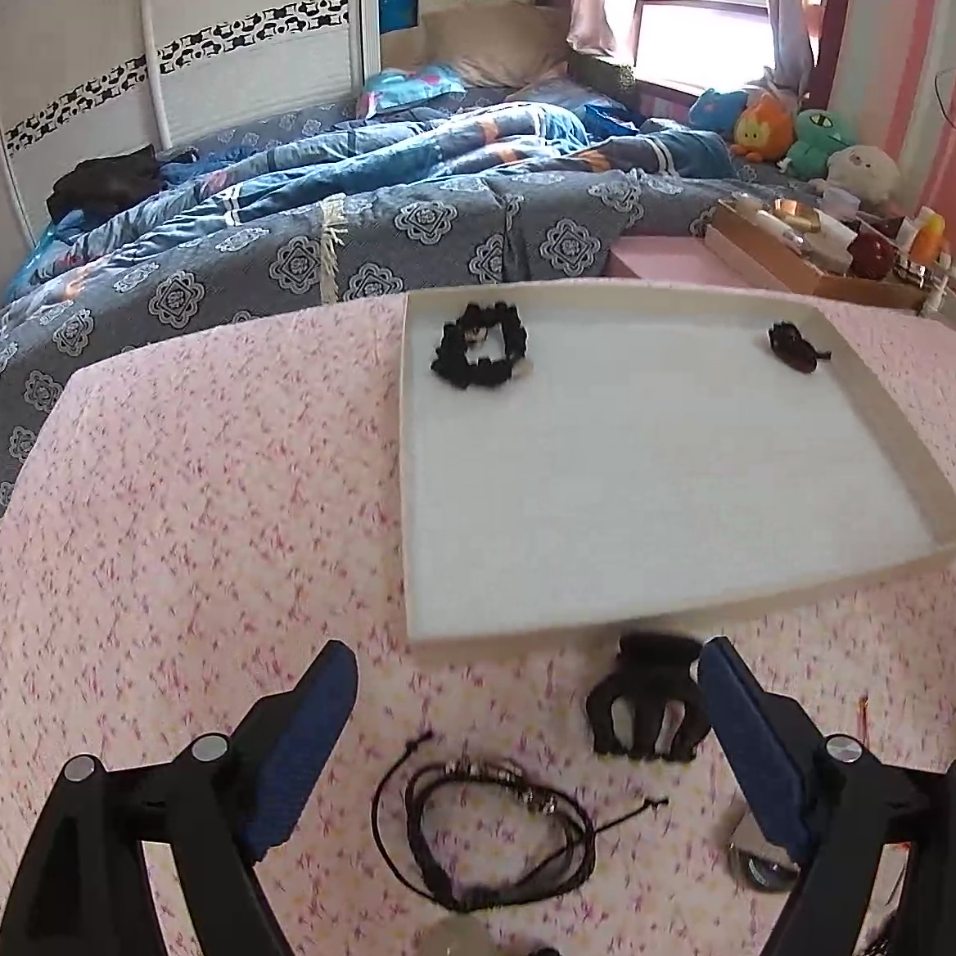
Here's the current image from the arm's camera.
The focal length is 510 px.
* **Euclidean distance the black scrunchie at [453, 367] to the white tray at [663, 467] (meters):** 0.134
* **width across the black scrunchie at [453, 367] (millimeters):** 55
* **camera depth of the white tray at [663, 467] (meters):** 0.267
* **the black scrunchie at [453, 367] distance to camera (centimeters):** 28.9
